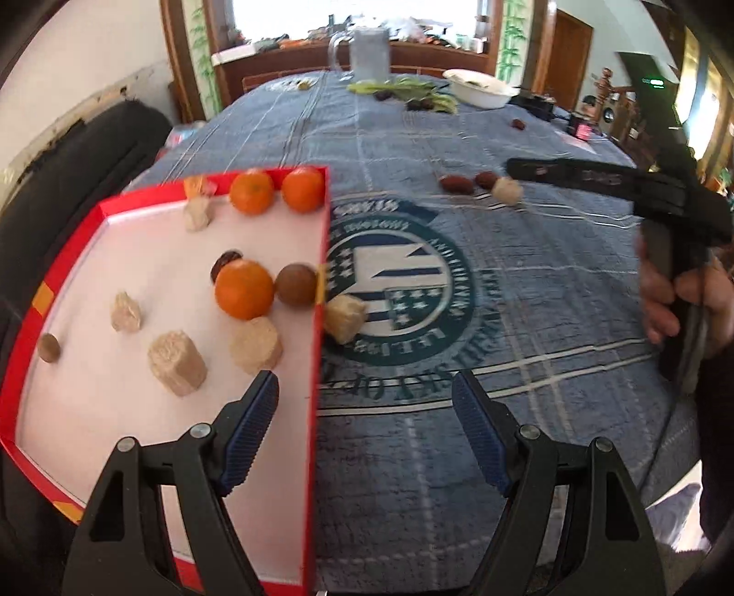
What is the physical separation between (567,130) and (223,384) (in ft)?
2.33

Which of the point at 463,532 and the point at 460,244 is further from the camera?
the point at 460,244

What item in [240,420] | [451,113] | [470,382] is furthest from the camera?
[451,113]

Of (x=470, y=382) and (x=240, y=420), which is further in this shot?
(x=470, y=382)

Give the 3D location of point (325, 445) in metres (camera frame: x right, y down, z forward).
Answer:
(-0.017, 0.064, 0.113)

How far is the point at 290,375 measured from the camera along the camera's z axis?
0.13 m

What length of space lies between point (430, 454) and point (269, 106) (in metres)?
0.56

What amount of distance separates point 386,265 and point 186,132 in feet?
3.34

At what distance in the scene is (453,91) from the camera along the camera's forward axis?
41.6 centimetres

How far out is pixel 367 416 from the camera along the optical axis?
12.2cm

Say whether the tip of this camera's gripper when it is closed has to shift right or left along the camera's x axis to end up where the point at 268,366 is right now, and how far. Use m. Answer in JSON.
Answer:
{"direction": "left", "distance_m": 0.044}

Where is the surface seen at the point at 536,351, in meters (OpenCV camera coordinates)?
(0.100, 0.028, 0.140)

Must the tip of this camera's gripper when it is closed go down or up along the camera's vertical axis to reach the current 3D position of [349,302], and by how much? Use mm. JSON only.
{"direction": "up", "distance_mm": 35}

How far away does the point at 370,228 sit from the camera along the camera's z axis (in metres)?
0.20

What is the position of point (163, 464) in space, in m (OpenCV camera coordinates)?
(-0.057, 0.046, 0.055)

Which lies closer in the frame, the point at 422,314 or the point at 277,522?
the point at 277,522

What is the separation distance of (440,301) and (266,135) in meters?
0.32

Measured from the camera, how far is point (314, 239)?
188 millimetres

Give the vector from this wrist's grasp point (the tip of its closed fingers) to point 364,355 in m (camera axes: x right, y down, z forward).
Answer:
(0.000, -0.008, 0.012)

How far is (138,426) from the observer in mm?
102

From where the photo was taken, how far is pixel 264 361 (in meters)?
0.12

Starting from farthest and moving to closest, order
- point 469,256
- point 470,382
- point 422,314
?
point 469,256
point 422,314
point 470,382

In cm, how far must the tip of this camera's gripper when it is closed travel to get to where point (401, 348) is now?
2.7

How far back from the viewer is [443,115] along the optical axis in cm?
35.4

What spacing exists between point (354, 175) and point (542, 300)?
190mm

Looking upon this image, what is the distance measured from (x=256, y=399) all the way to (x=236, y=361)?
39 millimetres

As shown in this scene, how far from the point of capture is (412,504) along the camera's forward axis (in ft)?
0.32
